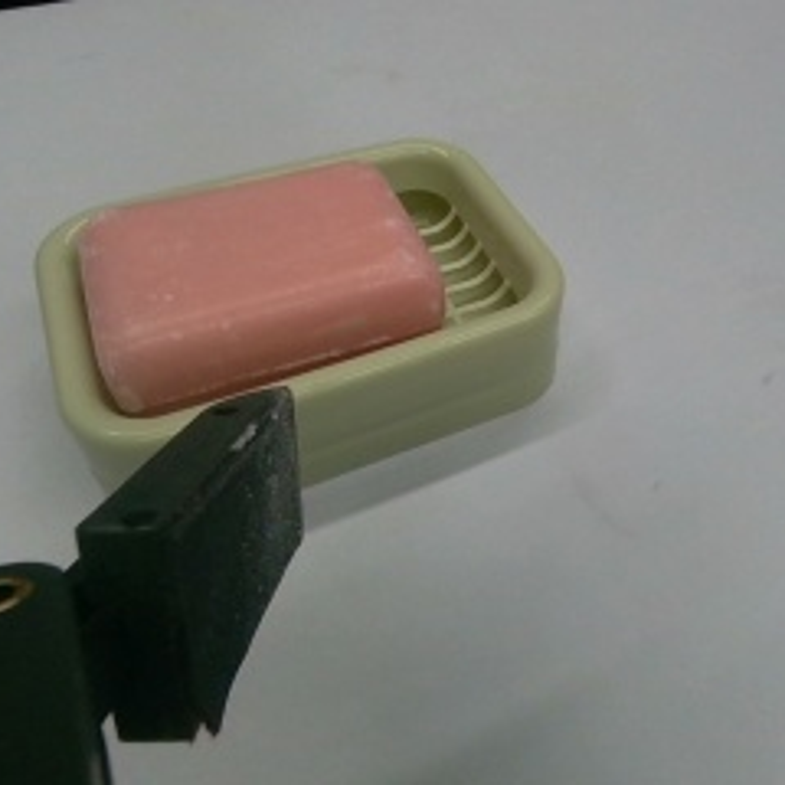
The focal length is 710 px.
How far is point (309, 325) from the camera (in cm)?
15.8
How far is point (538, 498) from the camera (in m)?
0.18
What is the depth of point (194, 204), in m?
0.17
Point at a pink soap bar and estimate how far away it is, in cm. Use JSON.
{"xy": [256, 279], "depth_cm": 15.8}
